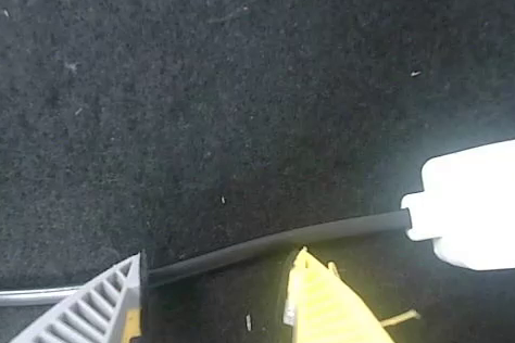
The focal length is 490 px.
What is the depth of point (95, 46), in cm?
13.6
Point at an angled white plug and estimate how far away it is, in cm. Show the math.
Location: (484, 207)
Edge pixels: (476, 148), (487, 270)
Apparent size = √((487 − 476)² + (270 − 148)²) = 122 px
True size ≈ 2.9 cm
Depth = focal length × true size / apparent size = 490 × 2.9 / 122 = 11.6 cm
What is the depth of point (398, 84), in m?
0.135
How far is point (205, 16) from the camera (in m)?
0.136
